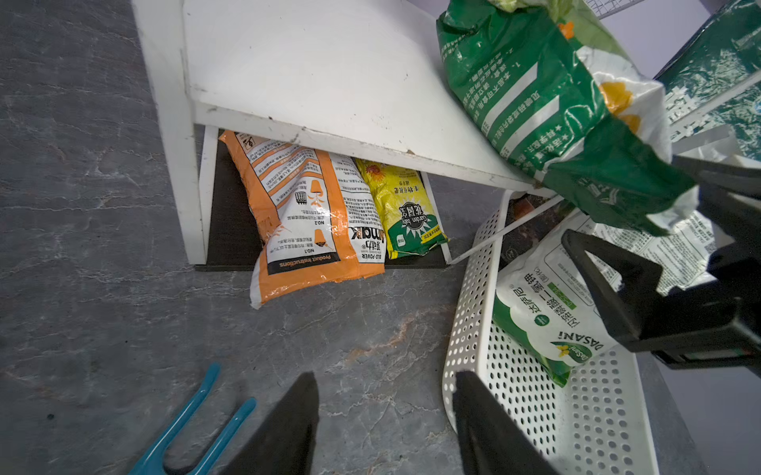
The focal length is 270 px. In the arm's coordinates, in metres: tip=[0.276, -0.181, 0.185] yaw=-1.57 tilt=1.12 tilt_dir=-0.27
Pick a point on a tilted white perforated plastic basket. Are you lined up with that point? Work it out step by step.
Tilted white perforated plastic basket: at (474, 288)
Where the gripper would land if it went straight down: (285, 407)
Error right in the image: about 0.187 m
Error up in the image: about 0.115 m
Image right, in the arm's axes = (cos(yaw), sin(yaw)) = (cos(-1.57), sin(-1.57)) = (0.001, -1.000)
Image up, in the arm's axes = (-sin(yaw), cos(yaw)) = (1.000, 0.001)
Move = error right * image right + error up * image up = 0.187 * (0.001, -1.000) + 0.115 * (1.000, 0.001) = (0.115, -0.187) m
Target = tip + move = (0.276, -0.181) + (0.115, -0.187) = (0.391, -0.368) m
Length of the move = sqrt(0.115^2 + (-0.187)^2) = 0.220 m
Lined up (within 0.02 m)? 0.220 >= 0.02, so no
